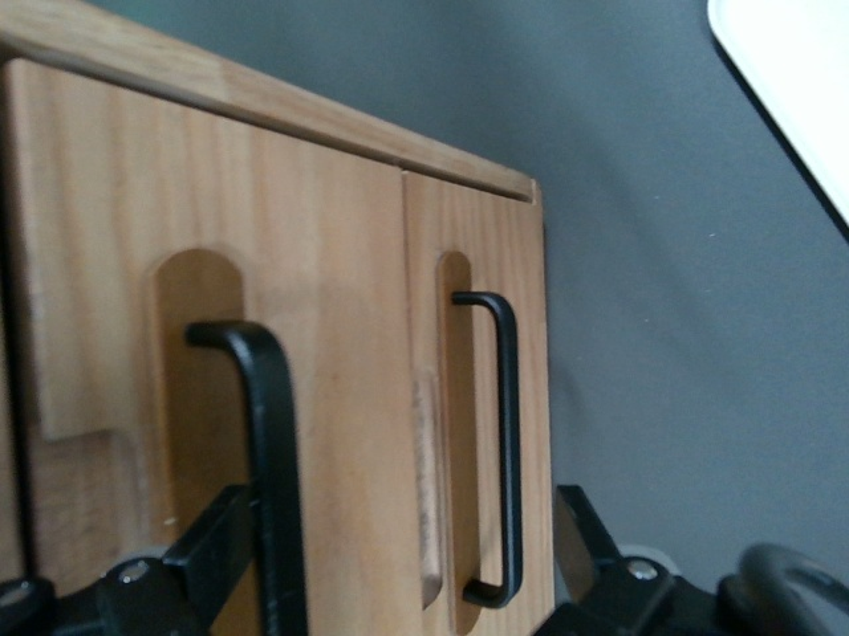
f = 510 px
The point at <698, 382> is 0 cm above the table.
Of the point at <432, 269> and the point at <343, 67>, the point at <343, 67> is lower.
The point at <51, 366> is 31 cm above the table.
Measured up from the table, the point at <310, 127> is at 23 cm.
